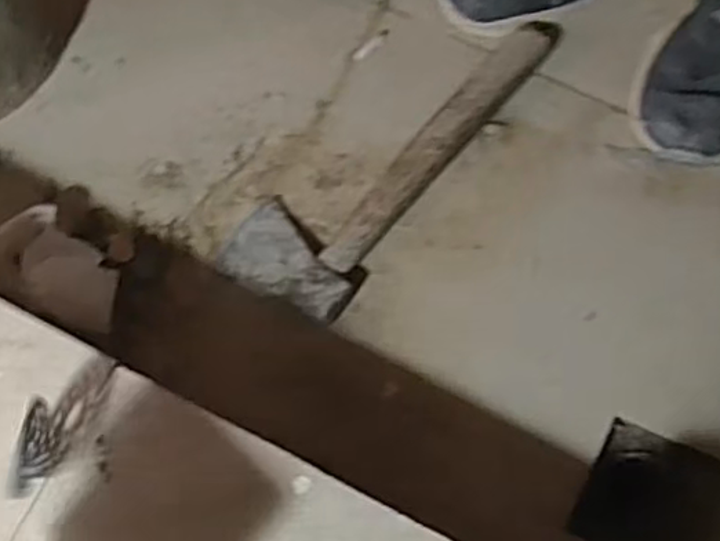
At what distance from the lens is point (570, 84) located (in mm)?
771

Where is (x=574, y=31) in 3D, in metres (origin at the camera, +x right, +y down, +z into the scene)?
(0.183, -0.203, 0.791)

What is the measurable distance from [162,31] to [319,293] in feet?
0.977

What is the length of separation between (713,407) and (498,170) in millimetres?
254

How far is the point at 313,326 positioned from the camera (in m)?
0.663

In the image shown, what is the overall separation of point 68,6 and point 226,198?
0.223 meters

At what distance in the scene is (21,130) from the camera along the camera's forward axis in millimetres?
716

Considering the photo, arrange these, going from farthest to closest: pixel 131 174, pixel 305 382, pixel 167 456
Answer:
pixel 131 174 → pixel 305 382 → pixel 167 456

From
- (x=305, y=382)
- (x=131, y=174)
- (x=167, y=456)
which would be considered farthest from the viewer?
(x=131, y=174)

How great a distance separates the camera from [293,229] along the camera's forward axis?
690 mm

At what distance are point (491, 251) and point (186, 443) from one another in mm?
308

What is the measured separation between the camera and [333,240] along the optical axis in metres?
0.697

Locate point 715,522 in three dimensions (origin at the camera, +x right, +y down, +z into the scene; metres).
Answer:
(0.264, 0.191, 0.636)

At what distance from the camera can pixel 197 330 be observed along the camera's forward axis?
2.128ft

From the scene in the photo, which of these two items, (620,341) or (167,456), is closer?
(167,456)

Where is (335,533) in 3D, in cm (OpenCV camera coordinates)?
(-1.5, 16.1, 49.6)

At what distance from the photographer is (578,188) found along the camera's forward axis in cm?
72.6

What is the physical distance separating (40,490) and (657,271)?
1.654 feet

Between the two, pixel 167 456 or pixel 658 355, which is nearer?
pixel 167 456

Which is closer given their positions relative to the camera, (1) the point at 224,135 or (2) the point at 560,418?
(2) the point at 560,418

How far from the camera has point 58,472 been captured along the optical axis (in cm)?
49.5

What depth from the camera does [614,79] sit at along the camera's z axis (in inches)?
30.26

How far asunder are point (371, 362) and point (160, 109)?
0.287 meters
